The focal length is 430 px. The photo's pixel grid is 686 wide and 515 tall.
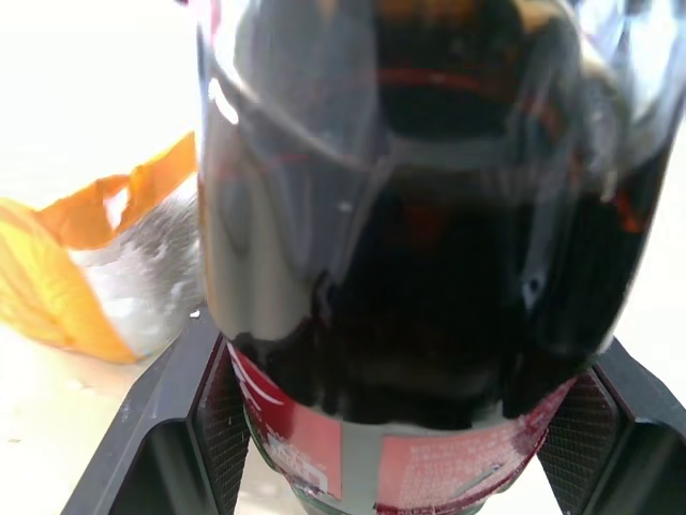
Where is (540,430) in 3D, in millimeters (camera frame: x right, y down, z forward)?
(31, 27, 65)

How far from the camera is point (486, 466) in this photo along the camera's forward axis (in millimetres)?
61

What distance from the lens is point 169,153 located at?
10.2 centimetres

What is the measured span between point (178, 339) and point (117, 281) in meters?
0.050

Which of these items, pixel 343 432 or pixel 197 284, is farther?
pixel 197 284

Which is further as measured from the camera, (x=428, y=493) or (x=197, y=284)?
(x=197, y=284)

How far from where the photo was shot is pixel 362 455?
5.7cm

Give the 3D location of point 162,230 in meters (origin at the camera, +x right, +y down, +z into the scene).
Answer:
(-0.048, -0.008, 0.111)

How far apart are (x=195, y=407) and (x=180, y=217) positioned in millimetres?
67

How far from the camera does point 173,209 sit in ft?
0.362

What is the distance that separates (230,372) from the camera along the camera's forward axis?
7.0cm

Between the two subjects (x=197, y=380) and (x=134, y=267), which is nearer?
(x=197, y=380)

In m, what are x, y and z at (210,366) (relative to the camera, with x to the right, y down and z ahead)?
(-0.021, 0.017, 0.067)

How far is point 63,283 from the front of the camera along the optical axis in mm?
107

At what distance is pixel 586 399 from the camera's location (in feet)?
0.214

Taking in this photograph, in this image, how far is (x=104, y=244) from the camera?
0.314 ft

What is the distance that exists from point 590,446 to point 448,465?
0.080 feet

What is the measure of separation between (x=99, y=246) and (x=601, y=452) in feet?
0.342

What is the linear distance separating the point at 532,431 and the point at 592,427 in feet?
0.034

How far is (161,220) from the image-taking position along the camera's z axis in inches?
4.28

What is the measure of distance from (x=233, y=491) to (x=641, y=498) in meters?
0.063
